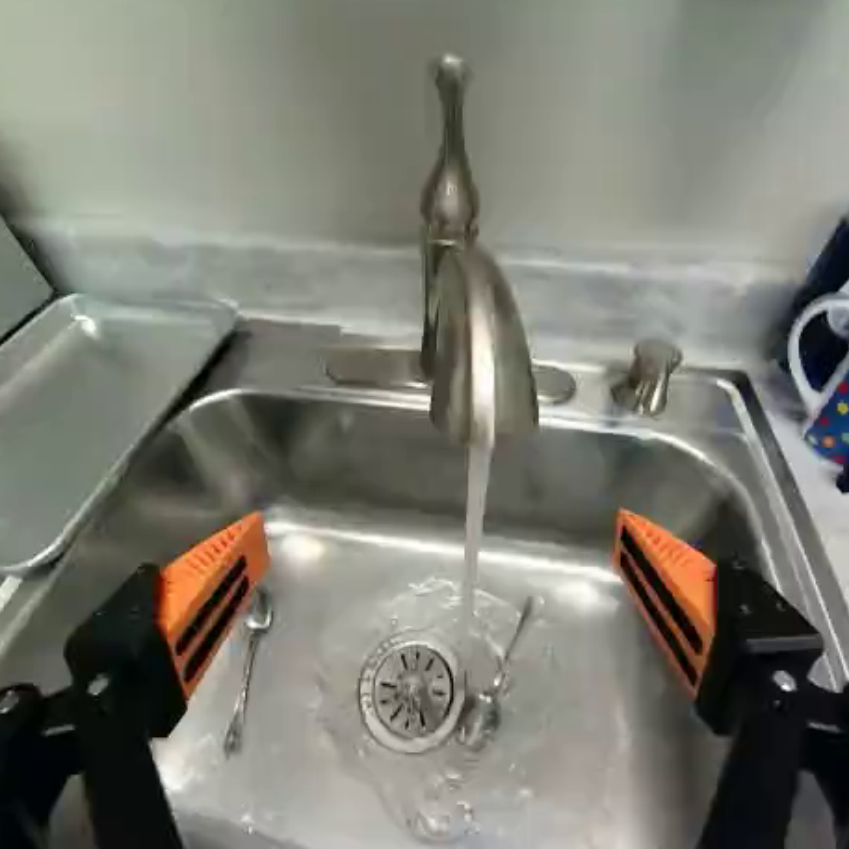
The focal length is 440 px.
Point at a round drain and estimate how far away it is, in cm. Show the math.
Position in the image: (409, 682)
Opposite edges: (359, 693), (463, 693)
Size in pixels = 463 − 359 = 104 px
Actual size ≈ 11.0 cm
Distance = focal length × actual size ÷ size in pixels = 440 × 11.0 ÷ 104 = 46.5 cm
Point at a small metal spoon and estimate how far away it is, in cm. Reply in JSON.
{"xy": [257, 621], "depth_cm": 50.5}
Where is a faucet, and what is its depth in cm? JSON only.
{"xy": [476, 361], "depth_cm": 19.8}
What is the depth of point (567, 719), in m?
0.447
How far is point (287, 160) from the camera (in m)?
0.432
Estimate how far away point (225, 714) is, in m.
0.457
